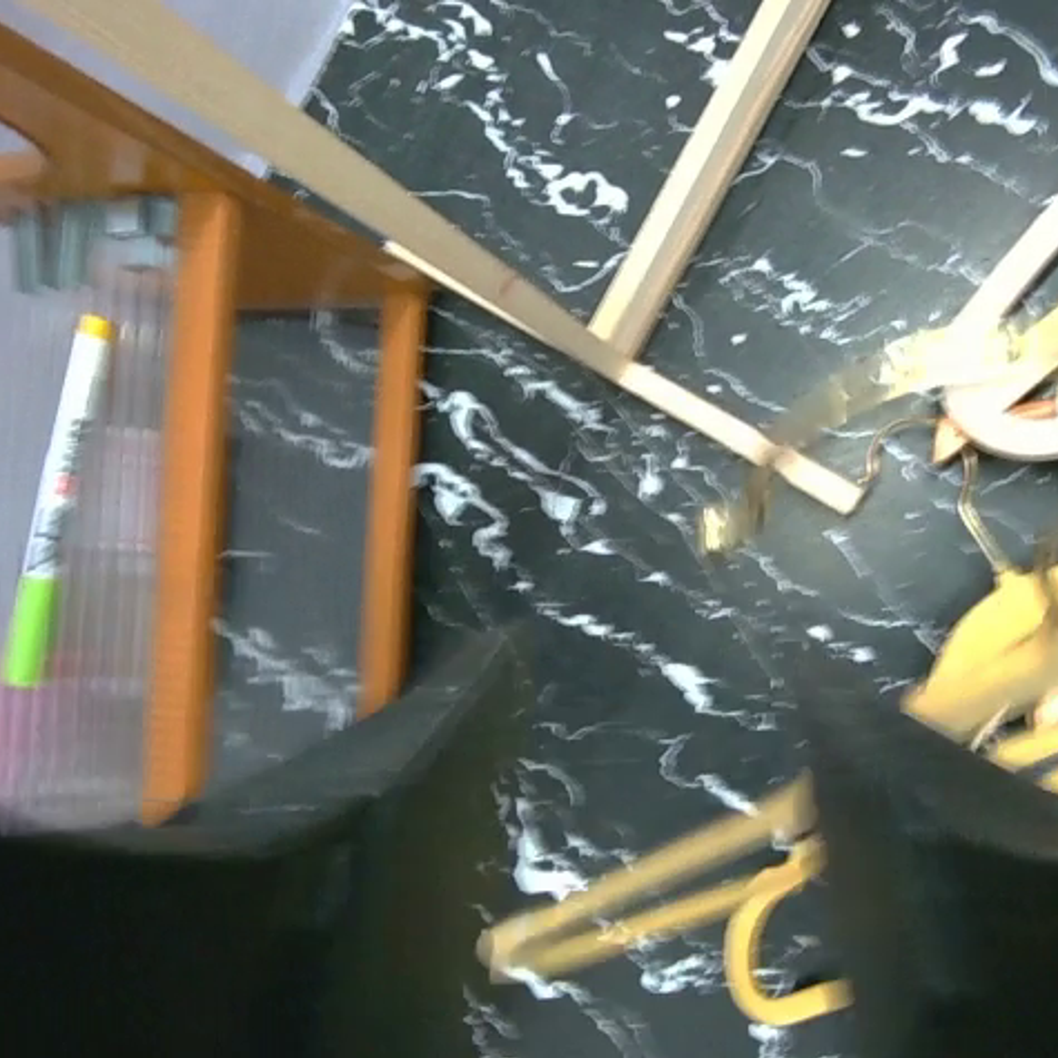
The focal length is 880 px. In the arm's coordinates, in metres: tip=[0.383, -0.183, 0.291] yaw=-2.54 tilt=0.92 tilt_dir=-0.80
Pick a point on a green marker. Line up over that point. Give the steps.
Green marker: pixel (32, 624)
Spot straight below the gripper: (790, 596)
Gap right in the picture ≈ -0.268 m
Gap up in the picture ≈ -0.007 m
Picture right, in the arm's axes = (cos(yaw), sin(yaw)) = (cos(-2.54), sin(-2.54)) = (-0.824, -0.566)
Picture up, in the arm's axes = (-sin(yaw), cos(yaw)) = (0.566, -0.824)
Move = gap right × picture right + gap up × picture up = -0.268 × (-0.824, -0.566) + (-0.007) × (0.566, -0.824) = (0.217, 0.157) m
Goal = tip + move = (0.383, -0.183) + (0.217, 0.157) = (0.600, -0.026) m
Distance to move = √(0.217² + 0.157²) = 0.268 m
Already lined up (within 0.02 m)? 0.268 ≥ 0.02, so no
